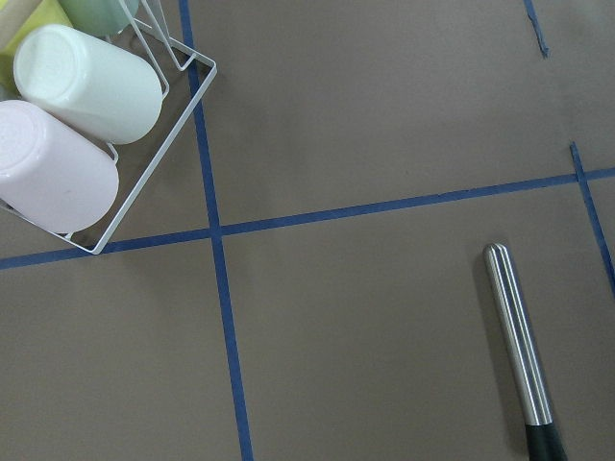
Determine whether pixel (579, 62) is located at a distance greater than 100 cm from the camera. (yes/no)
no
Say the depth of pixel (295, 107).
roughly 47.5 cm
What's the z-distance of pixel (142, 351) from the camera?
roughly 41.1 cm
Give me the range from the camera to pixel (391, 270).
roughly 45.0 cm
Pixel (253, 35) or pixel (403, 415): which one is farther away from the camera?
pixel (253, 35)
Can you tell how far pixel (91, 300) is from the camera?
roughly 41.5 cm
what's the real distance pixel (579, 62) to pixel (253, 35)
roughly 38.1 cm
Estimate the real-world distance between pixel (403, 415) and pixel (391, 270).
roughly 13.8 cm
